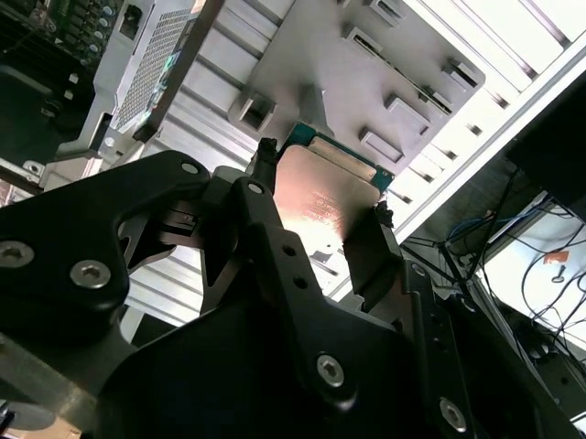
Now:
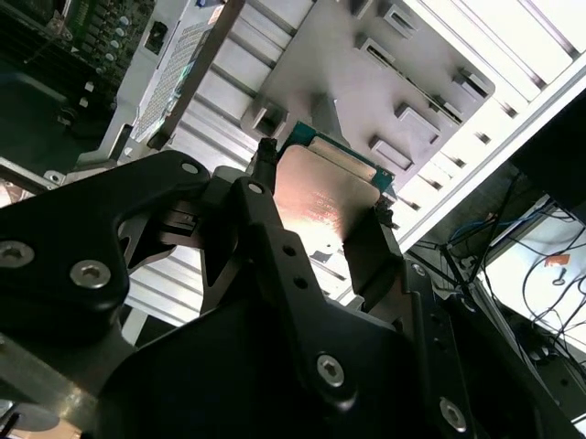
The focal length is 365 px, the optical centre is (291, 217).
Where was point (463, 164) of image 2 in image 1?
[455, 156]
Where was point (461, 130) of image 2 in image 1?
[451, 121]
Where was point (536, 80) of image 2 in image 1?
[527, 70]
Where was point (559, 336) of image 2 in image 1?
[559, 333]
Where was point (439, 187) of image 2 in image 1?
[431, 179]
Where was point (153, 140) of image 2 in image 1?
[139, 132]
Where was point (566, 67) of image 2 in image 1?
[557, 56]
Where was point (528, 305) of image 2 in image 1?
[528, 302]
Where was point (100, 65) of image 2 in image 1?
[84, 56]
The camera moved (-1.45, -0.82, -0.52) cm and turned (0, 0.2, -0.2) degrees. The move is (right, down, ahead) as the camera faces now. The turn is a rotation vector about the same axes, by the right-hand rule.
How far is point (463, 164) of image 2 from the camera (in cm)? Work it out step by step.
Match in image 1: (455, 156)
Lens distortion: small
Without the rotation = (455, 156) rotated by (0, -0.2, 0.2) degrees = (454, 157)
Shift in x = 454 - 463 = -9 px, too small to triangulate
Estimated depth ≈ 46.4 cm
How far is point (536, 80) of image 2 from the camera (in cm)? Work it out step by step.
Match in image 1: (527, 70)
Lens distortion: small
Without the rotation = (527, 70) rotated by (0, -0.2, 0.2) degrees = (526, 71)
Shift in x = 526 - 536 = -10 px
Pixels from centre = 526 - 291 = 235 px
Depth = (focal length × move right - pixels from centre × move ahead) / shift = (365 × (-1.45) - 235 × (-0.52)) / (-10) = (-529.25 - (-122.2)) / (-10) = -407.05 / (-10) = 40.7 cm
